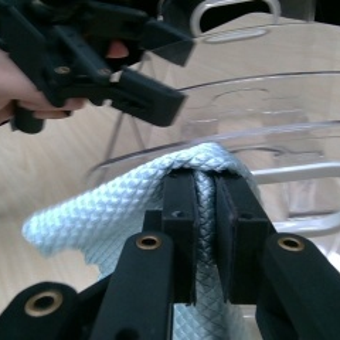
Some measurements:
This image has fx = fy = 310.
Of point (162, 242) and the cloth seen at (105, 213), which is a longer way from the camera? cloth seen at (105, 213)
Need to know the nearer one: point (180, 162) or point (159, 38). point (180, 162)
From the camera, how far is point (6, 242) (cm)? 29.1
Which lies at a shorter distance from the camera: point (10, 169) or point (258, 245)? point (258, 245)
